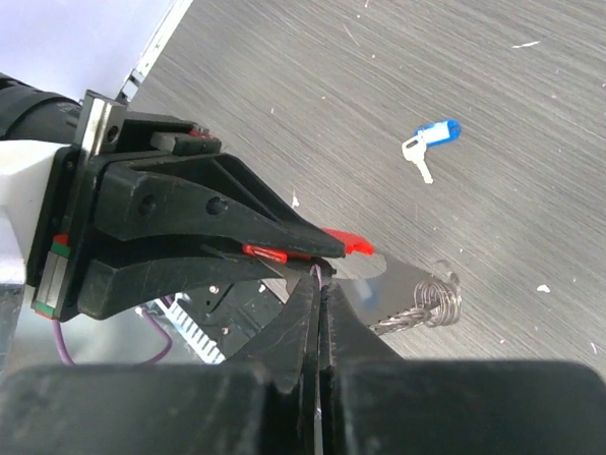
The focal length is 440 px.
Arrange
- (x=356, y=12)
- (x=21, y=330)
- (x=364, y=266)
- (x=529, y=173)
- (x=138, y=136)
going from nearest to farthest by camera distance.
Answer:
1. (x=138, y=136)
2. (x=529, y=173)
3. (x=364, y=266)
4. (x=356, y=12)
5. (x=21, y=330)

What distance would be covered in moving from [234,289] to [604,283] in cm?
39.3

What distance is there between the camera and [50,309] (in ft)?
0.509

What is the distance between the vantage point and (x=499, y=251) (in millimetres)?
416

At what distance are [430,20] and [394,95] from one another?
8.8 centimetres

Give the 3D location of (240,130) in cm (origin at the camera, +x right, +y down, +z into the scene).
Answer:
(-7.8, -12.3, 57.1)

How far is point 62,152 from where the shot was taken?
0.466ft

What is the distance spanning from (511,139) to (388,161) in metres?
0.126

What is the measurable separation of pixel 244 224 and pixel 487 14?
0.403 metres

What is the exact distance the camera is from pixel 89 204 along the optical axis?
14.5cm

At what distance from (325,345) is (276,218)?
131mm

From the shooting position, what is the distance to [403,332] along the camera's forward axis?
1.474 ft

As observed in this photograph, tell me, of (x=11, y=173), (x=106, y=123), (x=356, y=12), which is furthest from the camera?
(x=356, y=12)

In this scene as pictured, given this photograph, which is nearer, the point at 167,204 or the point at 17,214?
the point at 17,214

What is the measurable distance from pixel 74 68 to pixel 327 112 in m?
0.412

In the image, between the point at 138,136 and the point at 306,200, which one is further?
the point at 306,200

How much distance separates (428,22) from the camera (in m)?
0.475

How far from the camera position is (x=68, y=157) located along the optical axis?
14.3cm

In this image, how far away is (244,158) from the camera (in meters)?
0.563

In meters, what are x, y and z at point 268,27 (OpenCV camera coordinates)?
(-0.042, -0.255, 0.570)

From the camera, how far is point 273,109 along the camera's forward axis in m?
0.552

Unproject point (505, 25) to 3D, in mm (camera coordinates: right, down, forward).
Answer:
(207, -205, 438)
